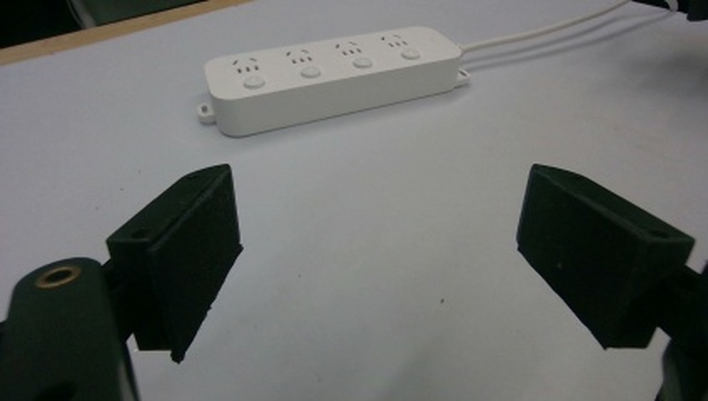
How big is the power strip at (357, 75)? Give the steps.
Physical size ≈ 19.6 cm
Opposite edges: (211, 99), (461, 59)
Apparent size = sqrt((461 - 211)^2 + (99 - 59)^2) = 253 px
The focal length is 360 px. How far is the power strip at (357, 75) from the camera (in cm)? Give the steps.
Distance = focal length * physical size / apparent size = 360 * 19.6 / 253 = 27.9 cm
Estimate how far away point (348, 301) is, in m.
0.17
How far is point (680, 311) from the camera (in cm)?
6.4
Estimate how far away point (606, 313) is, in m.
0.07
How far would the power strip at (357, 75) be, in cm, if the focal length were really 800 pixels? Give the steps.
Distance = focal length * physical size / apparent size = 800 * 19.6 / 253 = 62.0 cm
